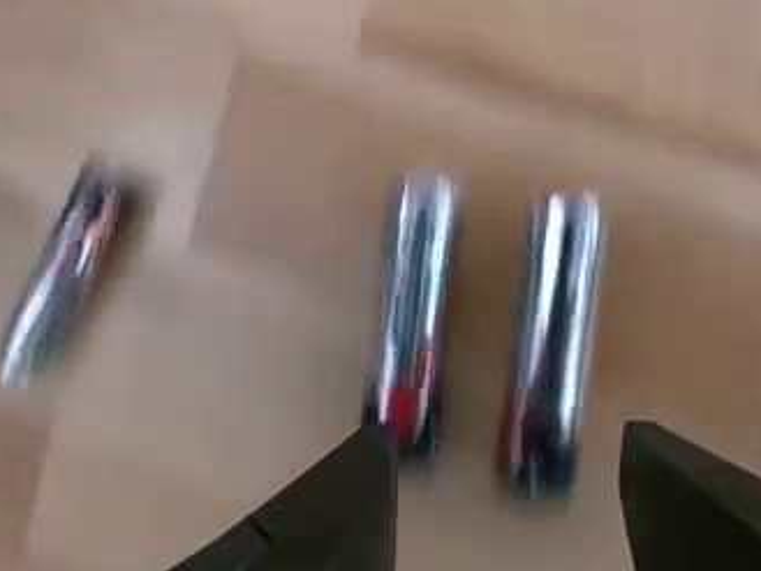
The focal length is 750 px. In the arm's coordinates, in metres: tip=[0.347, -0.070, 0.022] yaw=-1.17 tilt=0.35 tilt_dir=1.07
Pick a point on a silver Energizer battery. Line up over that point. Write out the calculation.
Silver Energizer battery: at (544, 389)
Spot straight below the gripper: (530, 419)
Gap right in the picture ~ 0.002 m
Gap up in the picture ~ 0.006 m
Picture right, in the arm's axes = (cos(yaw), sin(yaw)) = (cos(-1.17), sin(-1.17)) = (0.390, -0.921)
Picture up, in the arm's axes = (-sin(yaw), cos(yaw)) = (0.921, 0.390)
Move = gap right * picture right + gap up * picture up = 0.002 * (0.390, -0.921) + 0.006 * (0.921, 0.390) = (0.006, 0.000) m
Target = tip + move = (0.347, -0.070) + (0.006, 0.000) = (0.353, -0.070) m
Distance to move = sqrt(0.006**2 + 0.000**2) = 0.006 m
Already lined up (within 0.02 m)? 0.006 < 0.02, so yes
